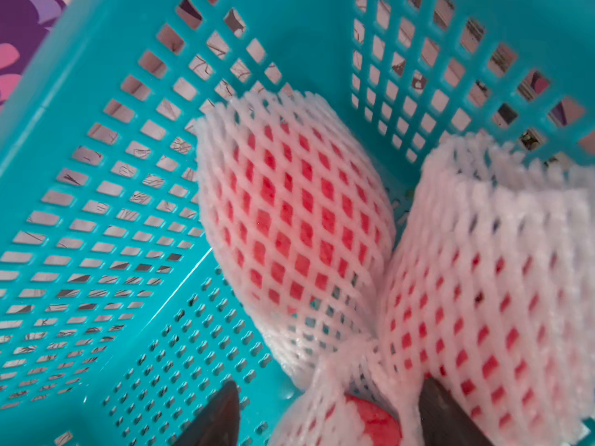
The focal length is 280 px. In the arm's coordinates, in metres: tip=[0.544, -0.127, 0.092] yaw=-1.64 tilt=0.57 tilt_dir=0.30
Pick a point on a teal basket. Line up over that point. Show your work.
Teal basket: pixel (100, 329)
Where the gripper would land: (333, 392)
Gap right in the picture ~ -0.160 m
Gap up in the picture ~ 0.002 m
Picture right, in the arm's axes = (cos(yaw), sin(yaw)) = (cos(-1.64), sin(-1.64)) = (-0.069, -0.998)
Picture up, in the arm's axes = (-sin(yaw), cos(yaw)) = (0.998, -0.069)
Move = gap right * picture right + gap up * picture up = -0.160 * (-0.069, -0.998) + 0.002 * (0.998, -0.069) = (0.013, 0.160) m
Goal = tip + move = (0.544, -0.127) + (0.013, 0.160) = (0.557, 0.033) m
Distance to move = sqrt(0.013**2 + 0.160**2) = 0.161 m
Lined up before the move (within 0.02 m)? 0.161 >= 0.02, so no
